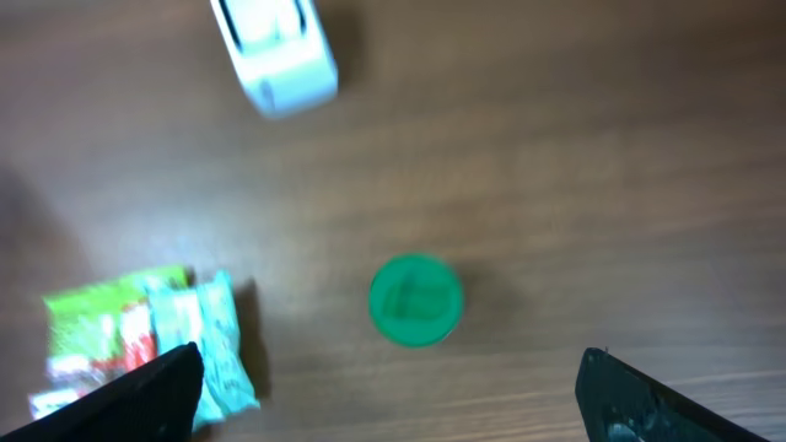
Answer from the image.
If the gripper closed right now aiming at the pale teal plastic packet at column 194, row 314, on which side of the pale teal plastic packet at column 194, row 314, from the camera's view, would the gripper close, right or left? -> Right.
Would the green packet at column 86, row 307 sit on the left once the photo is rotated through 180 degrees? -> No.
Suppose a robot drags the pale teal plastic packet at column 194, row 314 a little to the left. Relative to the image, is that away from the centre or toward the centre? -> Away from the centre.
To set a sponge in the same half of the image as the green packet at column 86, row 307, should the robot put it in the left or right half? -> Left.
